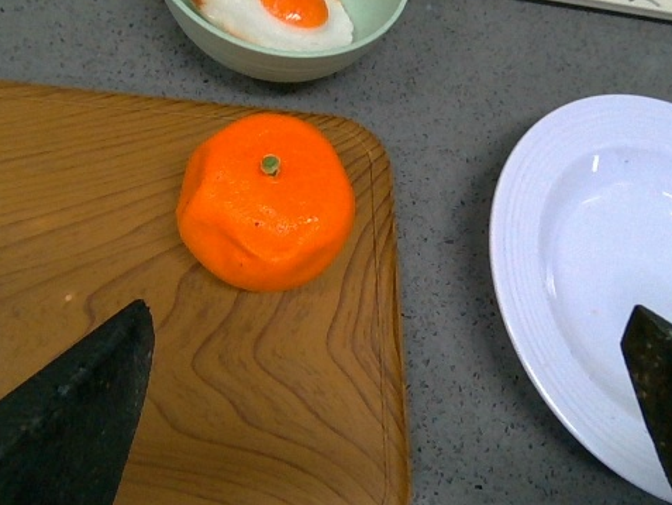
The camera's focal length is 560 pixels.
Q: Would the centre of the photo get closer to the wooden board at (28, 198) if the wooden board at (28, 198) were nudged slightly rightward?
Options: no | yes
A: yes
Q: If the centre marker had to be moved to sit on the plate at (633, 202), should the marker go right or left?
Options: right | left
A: right
